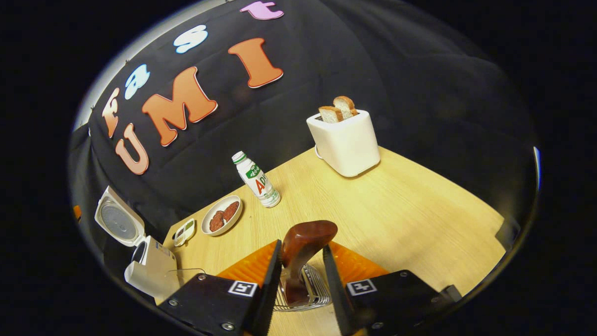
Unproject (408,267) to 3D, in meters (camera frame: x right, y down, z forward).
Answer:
(0.161, 0.163, 0.143)

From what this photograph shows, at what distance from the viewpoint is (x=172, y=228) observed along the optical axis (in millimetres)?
674

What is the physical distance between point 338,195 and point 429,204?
0.215 metres

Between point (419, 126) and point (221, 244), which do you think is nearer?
point (221, 244)

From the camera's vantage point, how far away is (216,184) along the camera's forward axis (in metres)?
0.716

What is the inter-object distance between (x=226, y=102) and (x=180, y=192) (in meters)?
0.575

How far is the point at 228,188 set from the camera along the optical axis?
74.1cm

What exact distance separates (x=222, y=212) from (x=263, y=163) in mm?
318

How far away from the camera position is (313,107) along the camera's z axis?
0.653 meters

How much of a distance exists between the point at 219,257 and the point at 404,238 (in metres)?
0.444

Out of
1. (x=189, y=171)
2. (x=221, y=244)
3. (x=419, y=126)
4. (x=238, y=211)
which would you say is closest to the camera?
(x=221, y=244)

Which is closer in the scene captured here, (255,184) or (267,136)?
(255,184)

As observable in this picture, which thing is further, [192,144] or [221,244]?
[192,144]

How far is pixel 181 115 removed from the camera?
52.6 cm

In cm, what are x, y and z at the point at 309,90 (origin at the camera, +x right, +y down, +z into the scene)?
(4.8, -37.9, 61.3)

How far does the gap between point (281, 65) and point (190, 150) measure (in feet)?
1.930

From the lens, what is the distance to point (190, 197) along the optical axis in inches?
27.92

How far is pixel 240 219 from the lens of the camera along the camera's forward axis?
0.466 meters

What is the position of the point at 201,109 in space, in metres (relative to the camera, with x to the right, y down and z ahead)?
(-0.413, -0.286, 0.545)

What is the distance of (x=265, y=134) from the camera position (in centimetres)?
66.4

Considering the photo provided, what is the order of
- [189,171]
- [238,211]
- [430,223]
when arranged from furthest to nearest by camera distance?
[189,171] → [238,211] → [430,223]

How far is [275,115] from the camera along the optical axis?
63.6 cm

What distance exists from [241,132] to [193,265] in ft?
2.025
